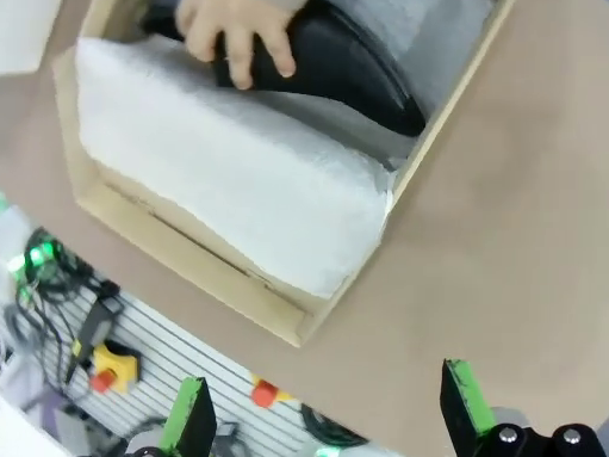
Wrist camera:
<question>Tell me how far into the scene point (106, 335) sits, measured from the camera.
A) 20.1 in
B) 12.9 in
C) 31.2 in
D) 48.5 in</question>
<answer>C</answer>
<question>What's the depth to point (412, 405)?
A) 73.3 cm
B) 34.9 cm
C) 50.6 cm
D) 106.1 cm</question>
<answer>C</answer>
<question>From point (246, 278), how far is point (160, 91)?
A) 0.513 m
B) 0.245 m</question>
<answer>B</answer>
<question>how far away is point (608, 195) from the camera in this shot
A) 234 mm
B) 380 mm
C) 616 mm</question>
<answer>B</answer>
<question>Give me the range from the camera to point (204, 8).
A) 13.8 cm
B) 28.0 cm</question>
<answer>B</answer>
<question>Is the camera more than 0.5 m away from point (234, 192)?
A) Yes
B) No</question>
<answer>B</answer>
